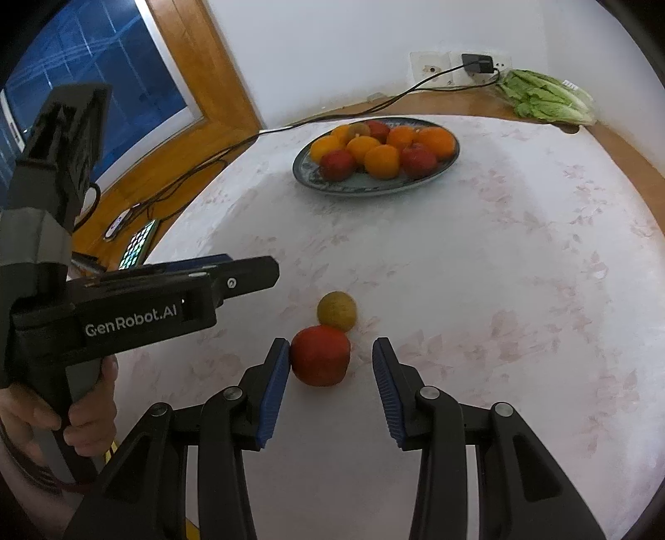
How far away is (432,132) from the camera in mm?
191

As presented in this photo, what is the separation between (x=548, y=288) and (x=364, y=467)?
0.15 metres

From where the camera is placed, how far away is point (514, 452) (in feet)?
0.15

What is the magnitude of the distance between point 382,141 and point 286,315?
21.0 centimetres

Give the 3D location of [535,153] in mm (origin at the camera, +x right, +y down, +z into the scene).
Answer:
(229, -145, 199)

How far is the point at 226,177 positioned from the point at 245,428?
0.36 m

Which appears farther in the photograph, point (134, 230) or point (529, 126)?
point (134, 230)

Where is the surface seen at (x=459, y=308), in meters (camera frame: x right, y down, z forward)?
(0.072, 0.017, 0.135)

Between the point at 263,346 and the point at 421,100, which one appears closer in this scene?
the point at 263,346

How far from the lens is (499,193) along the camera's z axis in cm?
17.8

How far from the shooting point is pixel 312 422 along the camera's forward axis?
4.75 inches

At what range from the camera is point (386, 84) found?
1.301 ft

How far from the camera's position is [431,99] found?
362 millimetres

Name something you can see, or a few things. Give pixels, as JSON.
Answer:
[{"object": "fruit plate", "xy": [357, 188]}]

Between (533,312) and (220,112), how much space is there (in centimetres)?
55.0

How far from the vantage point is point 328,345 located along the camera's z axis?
0.12m

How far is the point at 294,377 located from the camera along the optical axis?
0.454 feet

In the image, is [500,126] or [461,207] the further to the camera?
[500,126]
